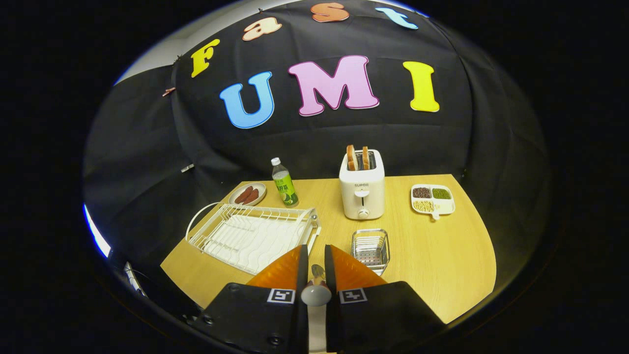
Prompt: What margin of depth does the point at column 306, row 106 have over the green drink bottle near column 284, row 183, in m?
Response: 0.092 m.

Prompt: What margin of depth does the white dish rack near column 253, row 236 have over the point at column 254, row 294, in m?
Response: 0.412 m.

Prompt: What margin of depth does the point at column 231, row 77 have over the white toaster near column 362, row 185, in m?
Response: 0.168 m.

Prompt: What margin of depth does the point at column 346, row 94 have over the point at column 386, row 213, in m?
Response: 0.099 m.

